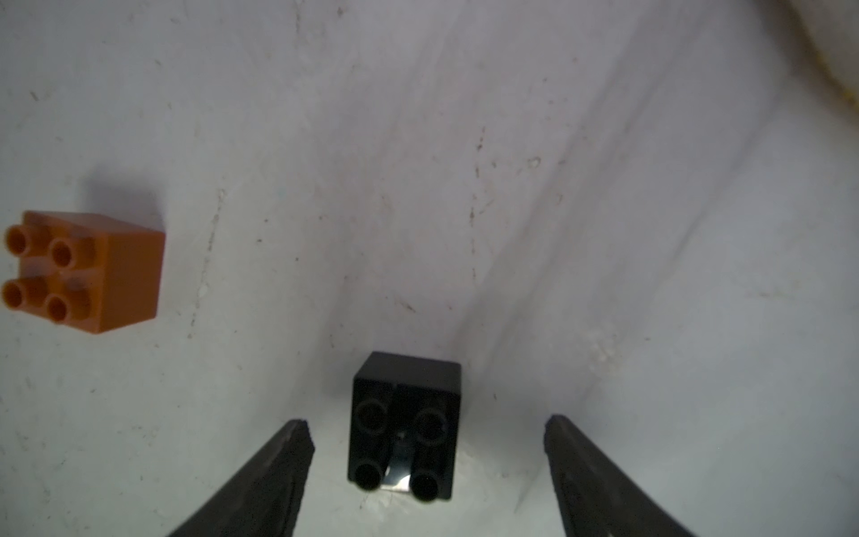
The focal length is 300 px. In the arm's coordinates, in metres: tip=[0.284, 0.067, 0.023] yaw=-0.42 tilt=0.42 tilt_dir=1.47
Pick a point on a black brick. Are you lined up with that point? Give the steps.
Black brick: pixel (404, 427)
Going straight down, the gripper lands at: (426, 434)
Offset right in the image ≈ -0.005 m
Offset up in the image ≈ 0.006 m
Image right, in the arm's axes = (cos(yaw), sin(yaw)) = (cos(-0.42), sin(-0.42)) = (0.913, -0.408)
Image up, in the arm's axes = (-sin(yaw), cos(yaw)) = (0.408, 0.913)
Move = offset right × image right + offset up × image up = -0.005 × (0.913, -0.408) + 0.006 × (0.408, 0.913) = (-0.002, 0.008) m
Target = tip + move = (0.284, 0.067) + (-0.002, 0.008) = (0.282, 0.075) m
Length of the move = √((-0.002)² + 0.008²) = 0.008 m
Lined up (within 0.02 m)? 0.008 < 0.02, so yes
